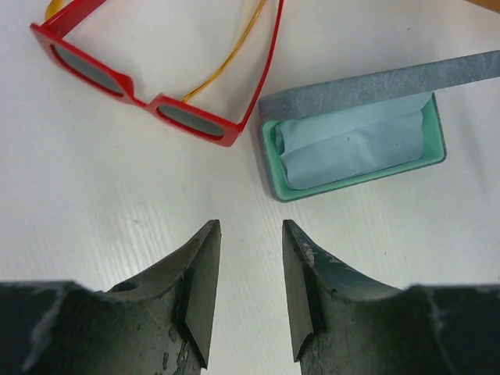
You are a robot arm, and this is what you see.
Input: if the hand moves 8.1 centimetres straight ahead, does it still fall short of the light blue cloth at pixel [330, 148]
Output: Yes.
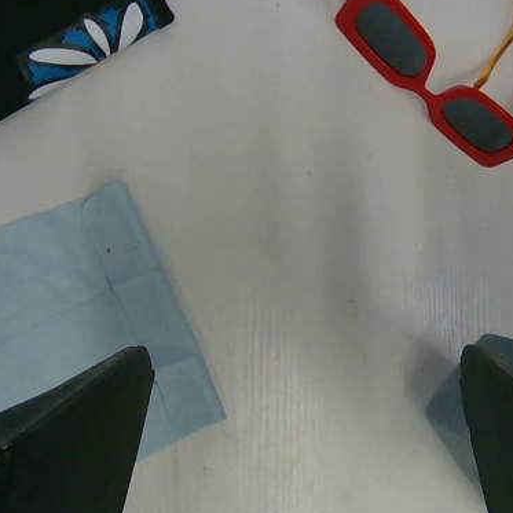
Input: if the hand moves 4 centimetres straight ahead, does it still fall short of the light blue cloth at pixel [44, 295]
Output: Yes.
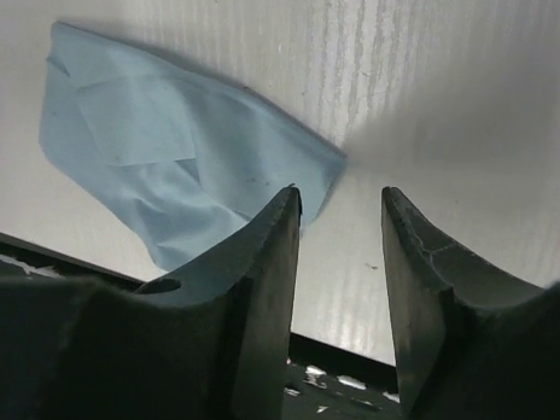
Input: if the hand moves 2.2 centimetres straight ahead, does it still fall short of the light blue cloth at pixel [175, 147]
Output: Yes.
